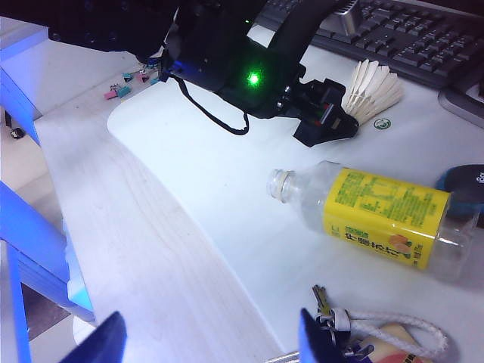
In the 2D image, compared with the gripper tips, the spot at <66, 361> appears lower.
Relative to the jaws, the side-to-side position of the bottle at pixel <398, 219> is 12 centimeters to the right.
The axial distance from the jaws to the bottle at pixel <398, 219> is 14 centimeters.
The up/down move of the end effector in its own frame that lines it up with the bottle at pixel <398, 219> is 8 centimeters down.
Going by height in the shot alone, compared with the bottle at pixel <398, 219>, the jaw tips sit lower.
